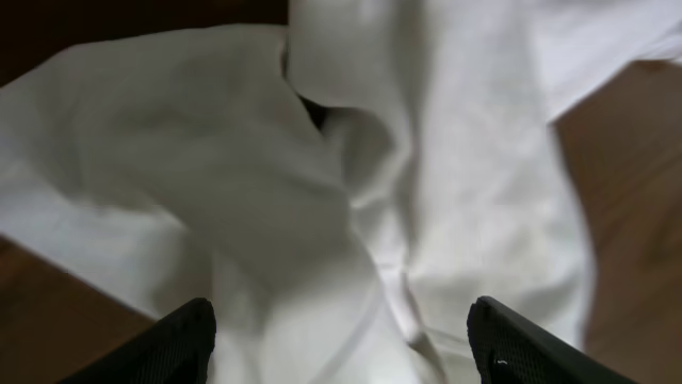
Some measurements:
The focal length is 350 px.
[request] How far away from the viewer does point x=654, y=360 sit?
(a) 47mm (b) 83mm (c) 147mm (d) 259mm
[reply] (d)
[request] What's the distance to point x=68, y=115 from the camera position?
(a) 47mm (b) 79mm (c) 223mm (d) 133mm
[reply] (d)
[request] Is point x=620, y=256 further away from the camera than point x=158, y=257?
(a) No (b) Yes
[reply] (b)
[request] Compared with point x=131, y=238, is point x=588, y=127 farther from the camera?
(a) No (b) Yes
[reply] (b)
[request] What's the straight distance from point x=68, y=115 over to point x=620, y=256?
(a) 543mm (b) 316mm
[reply] (b)
[request] What's the camera's distance to point x=81, y=261?
(a) 55mm (b) 143mm (c) 89mm
[reply] (b)
[request] Q: distance between point x=654, y=360 and point x=81, y=261?
(a) 102mm (b) 376mm (c) 196mm
[reply] (b)
